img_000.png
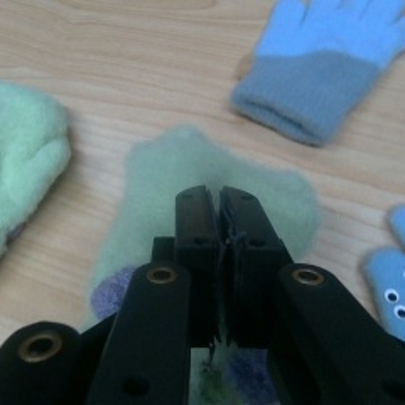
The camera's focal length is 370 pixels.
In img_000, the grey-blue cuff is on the right.
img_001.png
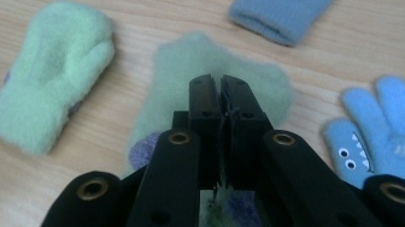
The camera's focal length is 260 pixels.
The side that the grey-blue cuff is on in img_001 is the right.
